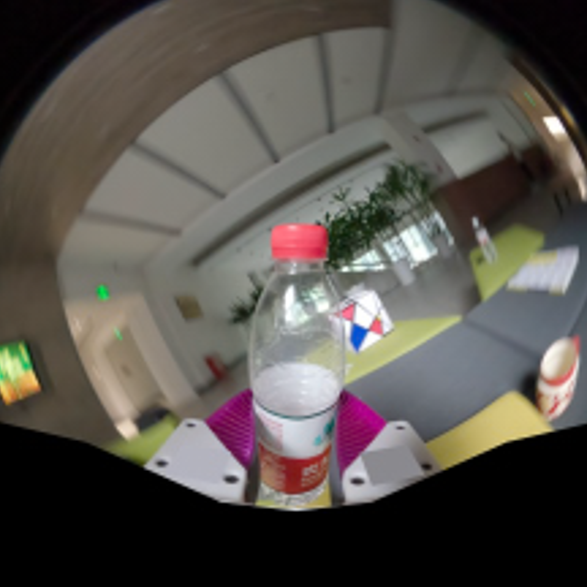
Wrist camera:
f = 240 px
Q1. the depth at the point at [414, 110]? Measure in meters. Leave out the unit.
A1. 3.45

Q2. distance from camera to the point at [153, 172]? Measure in meters. Leave out the unit.
A2. 2.38

Q3. Tell me how far it is between the point at [139, 327] and the point at [414, 110]. Measure in meters. Leave out the unit.
A3. 7.45

Q4. Quick one: depth of the point at [240, 197]? Measure in meters. Leave out the unit.
A4. 4.34

